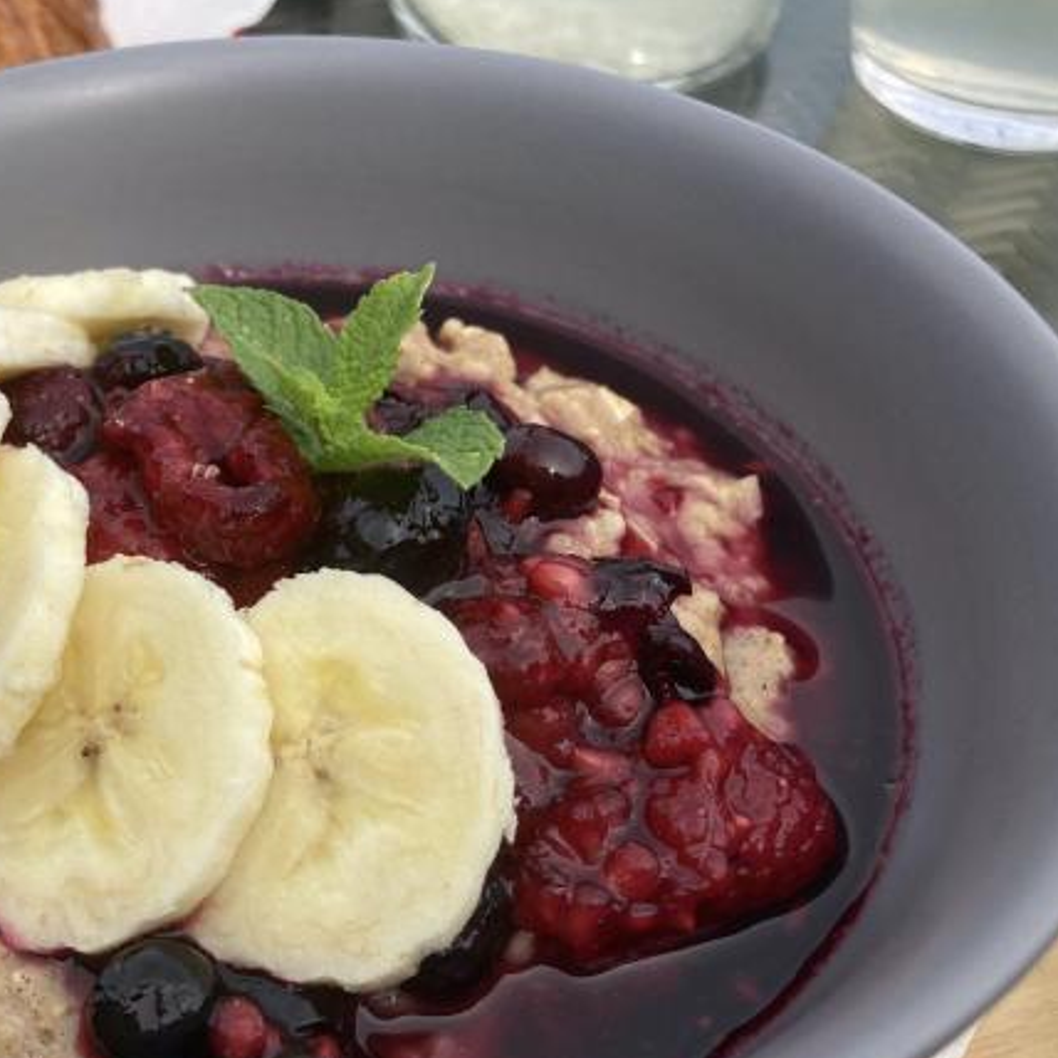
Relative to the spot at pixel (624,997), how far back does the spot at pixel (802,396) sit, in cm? That's about 4.2 centimetres.
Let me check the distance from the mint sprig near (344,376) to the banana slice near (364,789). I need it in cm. roughly 4.2 centimetres
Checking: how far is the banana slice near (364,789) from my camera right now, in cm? Looks like 22.5 centimetres.
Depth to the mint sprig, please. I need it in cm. Close to 24.5 centimetres.
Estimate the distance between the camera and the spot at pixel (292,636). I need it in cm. Looks like 23.1 centimetres.
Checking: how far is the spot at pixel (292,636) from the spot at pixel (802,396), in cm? Looks like 6.6 centimetres.
